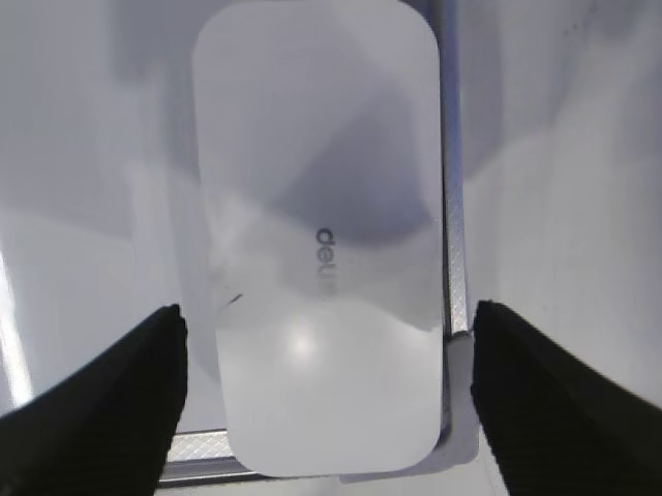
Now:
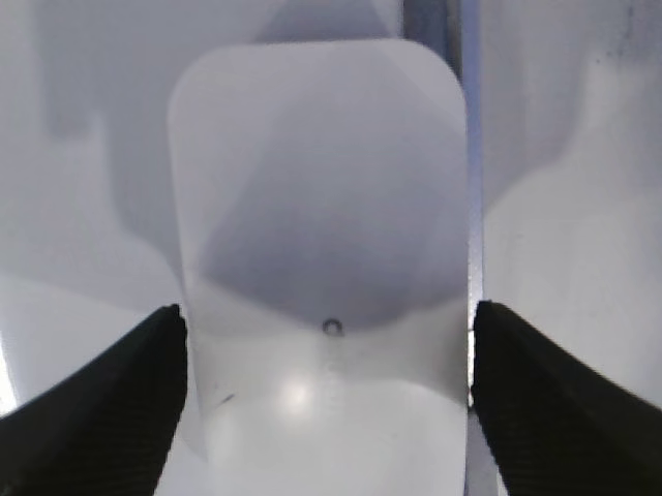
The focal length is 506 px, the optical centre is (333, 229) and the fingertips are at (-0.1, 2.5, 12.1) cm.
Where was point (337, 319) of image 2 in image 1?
[329, 229]
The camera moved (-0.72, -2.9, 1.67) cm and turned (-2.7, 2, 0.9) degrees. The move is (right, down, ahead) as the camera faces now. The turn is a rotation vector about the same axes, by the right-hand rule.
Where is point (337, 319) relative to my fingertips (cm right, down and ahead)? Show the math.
In image 1: (329, 229)
Lens distortion: small
Without the rotation = (329, 229) rotated by (2.7, -2, -0.9) degrees = (311, 205)
Disparity in y = 205 − 319 = -114 px
Pixels from centre = 205 − 229 = -24 px
Depth = (focal length × move down − pixels from centre × move ahead) ÷ disparity = (506 × (-2.9) − (-24) × 1.67) ÷ (-114) = (-1467.4 − (-40.08)) ÷ (-114) = -1427.32 ÷ (-114) = 12.5 cm
Right of the camera = (x − centre x) × depth ÷ focal length = (337 − 333) × 12.5 ÷ 506 = 0.1 cm
Down from the camera = (y − centre y) × depth ÷ focal length = (319 − 229) × 12.5 ÷ 506 = 2.2 cm
From the fingertips = (right, down, depth) − fingertips = (0.1, 2.2, 12.5) − (-0.1, 2.5, 12.1) = (0.2, -0.3, 0.4) cm
Between the fingers? yes
